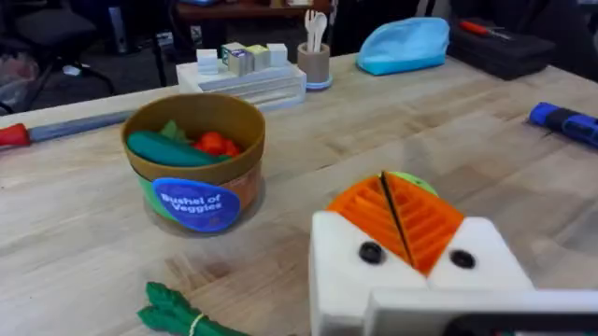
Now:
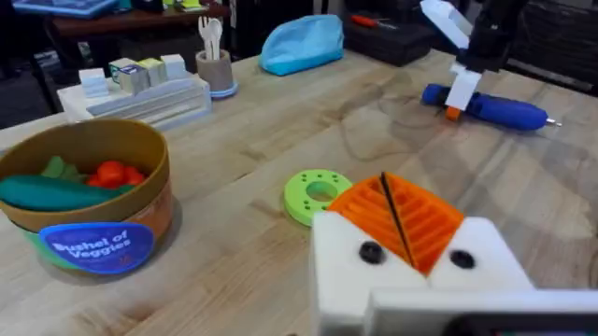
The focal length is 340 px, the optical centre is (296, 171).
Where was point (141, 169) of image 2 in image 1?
[238, 143]
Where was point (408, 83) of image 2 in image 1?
[515, 99]
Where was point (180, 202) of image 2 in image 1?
[265, 180]
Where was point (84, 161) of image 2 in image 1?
[192, 128]
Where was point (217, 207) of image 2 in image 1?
[297, 191]
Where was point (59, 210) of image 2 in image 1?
[171, 165]
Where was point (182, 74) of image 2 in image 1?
[283, 62]
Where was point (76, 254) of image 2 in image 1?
[176, 206]
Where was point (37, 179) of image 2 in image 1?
[158, 136]
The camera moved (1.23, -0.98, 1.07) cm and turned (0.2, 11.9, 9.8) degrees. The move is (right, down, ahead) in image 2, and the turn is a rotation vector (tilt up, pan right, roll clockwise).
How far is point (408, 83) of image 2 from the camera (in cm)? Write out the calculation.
Same point in image 1: (515, 99)
Lens distortion: small
With the camera's turn undone = (515, 99) rotated by (-0.2, -11.9, -9.8) degrees = (413, 80)
Parallax in x = 413 - 408 = 5 px, too small to triangulate
Depth by eye ≈ 72.4 cm
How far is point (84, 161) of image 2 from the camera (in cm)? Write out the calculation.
Same point in image 1: (192, 128)
Lens distortion: small
With the camera's turn undone = (192, 128) rotated by (-0.2, -11.9, -9.8) degrees = (102, 152)
Parallax in x = 102 - 84 = 18 px
Pixels from centre = 102 - 296 = -194 px
Depth = (focal length × move right - pixels from centre × move ahead) / parallax = (340 × 1.23 - (-194) × 1.07) / 18 = (418.2 - (-207.58)) / 18 = 625.78 / 18 = 34.8 cm
